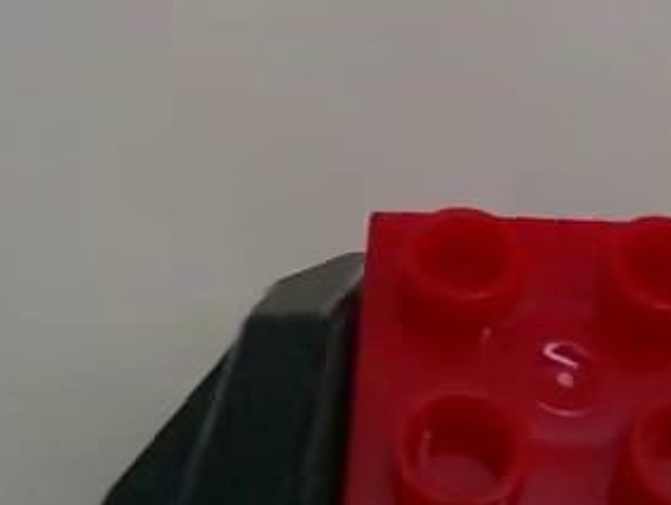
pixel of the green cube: Not in the image
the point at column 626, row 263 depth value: 0.072 m
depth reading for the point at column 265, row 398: 0.066 m
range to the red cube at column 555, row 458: 0.067 m
